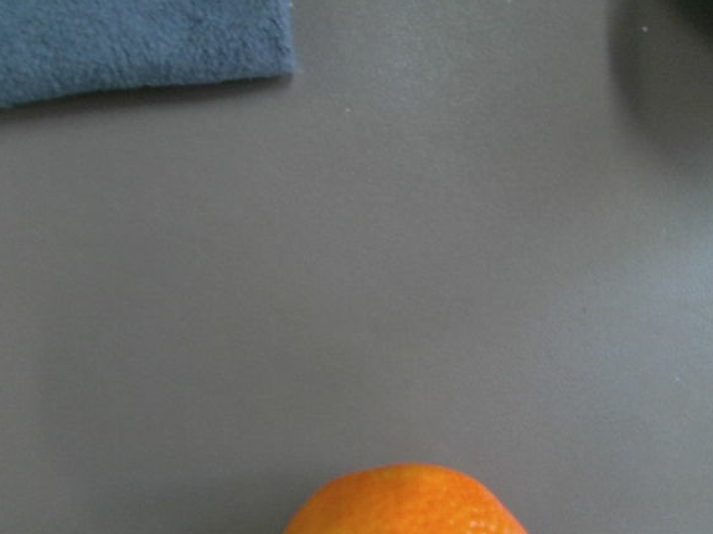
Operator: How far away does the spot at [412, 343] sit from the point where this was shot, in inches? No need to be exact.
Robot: about 7 inches
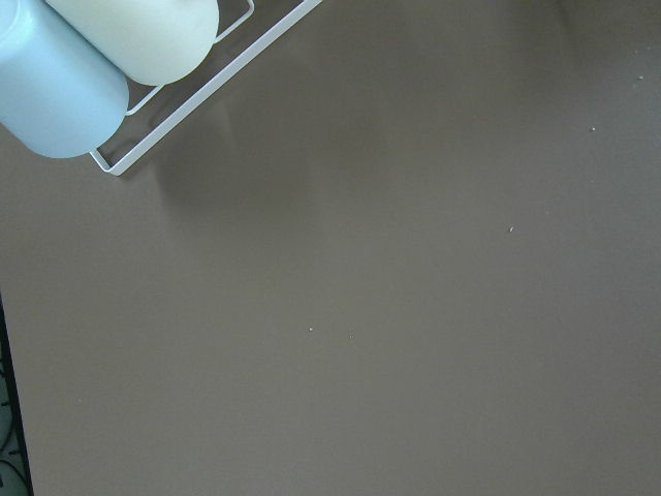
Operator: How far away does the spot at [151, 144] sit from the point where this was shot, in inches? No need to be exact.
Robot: about 15 inches
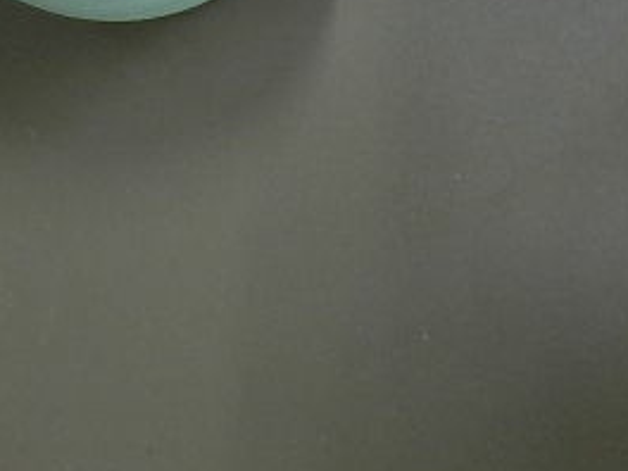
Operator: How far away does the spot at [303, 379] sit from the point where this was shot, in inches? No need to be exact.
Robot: about 13 inches
